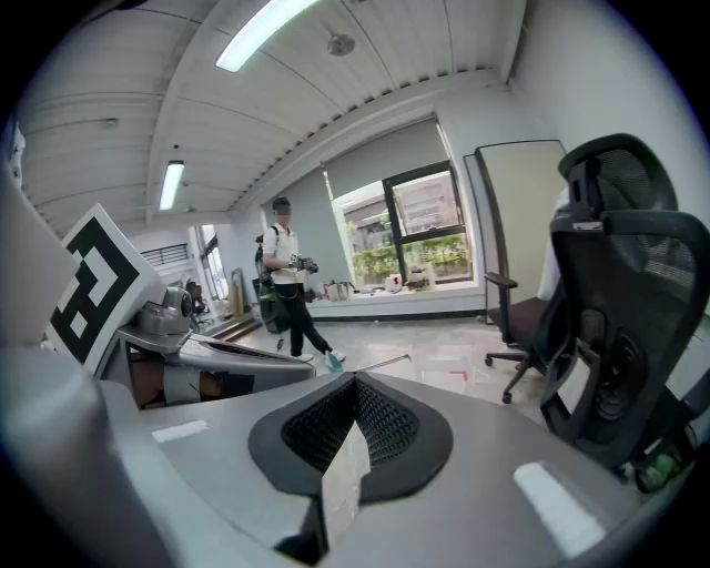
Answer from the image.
For this image, determine the depth of the point at (269,243). (Unit: inches) Round it. Leave out the unit.

46

From the viewpoint of this shot, is the point at (243,417) under 4 inches away? (yes/no)

Yes

Determine the distance from the point at (269,243) to the point at (243,417). (Unit: inches) Round it. Leave out the unit.

53

How far is the point at (362,416) from me, looking through this camera? (Unit: inches) Round it. Leave out the unit.

4

